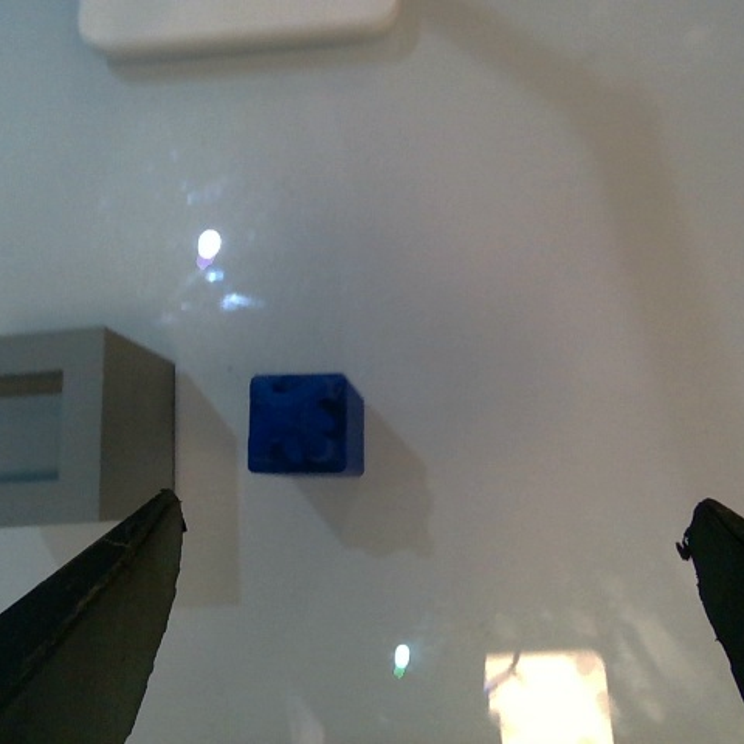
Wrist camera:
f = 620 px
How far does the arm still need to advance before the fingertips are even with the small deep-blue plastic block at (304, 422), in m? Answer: 0.155 m along the approach axis.
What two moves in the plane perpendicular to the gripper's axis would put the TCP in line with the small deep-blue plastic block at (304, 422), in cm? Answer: Shift 4.5 cm left and 8.6 cm down.
